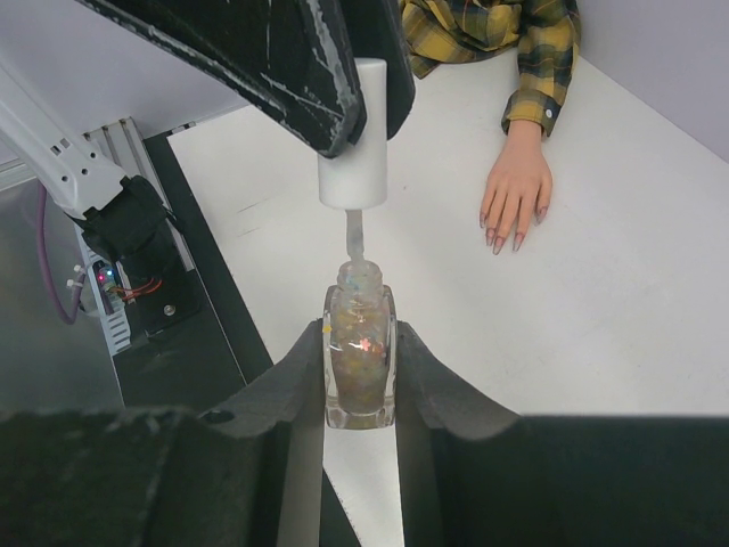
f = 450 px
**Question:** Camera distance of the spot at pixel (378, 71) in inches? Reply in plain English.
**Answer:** About 3.5 in from the camera.

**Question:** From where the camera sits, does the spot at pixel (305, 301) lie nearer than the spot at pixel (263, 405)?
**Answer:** No.

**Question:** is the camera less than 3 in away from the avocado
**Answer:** There isn't an avocado in this view.

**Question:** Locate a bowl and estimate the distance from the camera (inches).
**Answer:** I can't spot any bowl.

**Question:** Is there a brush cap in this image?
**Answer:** Yes.

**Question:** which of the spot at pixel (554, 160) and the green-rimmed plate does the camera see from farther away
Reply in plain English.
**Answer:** I can't see the green-rimmed plate here.

